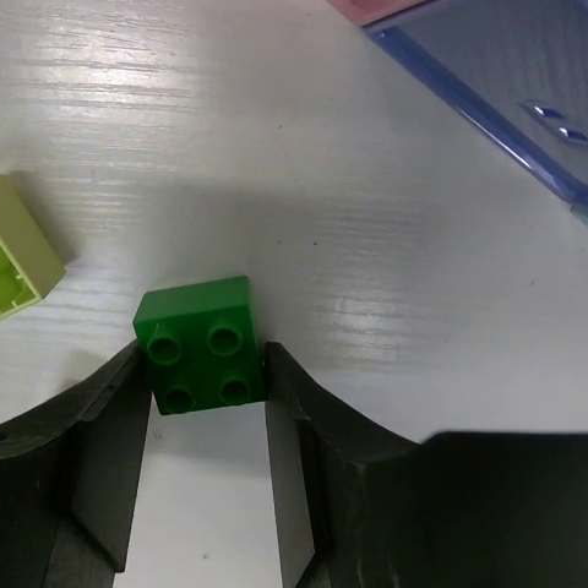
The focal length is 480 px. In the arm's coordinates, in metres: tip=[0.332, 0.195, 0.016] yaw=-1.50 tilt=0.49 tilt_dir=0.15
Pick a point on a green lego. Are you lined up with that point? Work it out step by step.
Green lego: pixel (195, 331)
Where the gripper would land: (207, 352)
Gap right in the picture: about -0.001 m
Gap up in the picture: about 0.016 m
Picture right, in the arm's axes = (cos(yaw), sin(yaw)) = (cos(-1.50), sin(-1.50)) = (0.071, -0.997)
Picture up, in the arm's axes = (-sin(yaw), cos(yaw)) = (0.997, 0.071)
Move = gap right * picture right + gap up * picture up = -0.001 * (0.071, -0.997) + 0.016 * (0.997, 0.071) = (0.016, 0.002) m
Target = tip + move = (0.332, 0.195) + (0.016, 0.002) = (0.348, 0.197) m
Length of the move = sqrt(0.016^2 + 0.002^2) = 0.016 m
Lined up (within 0.02 m)? 0.016 < 0.02, so yes
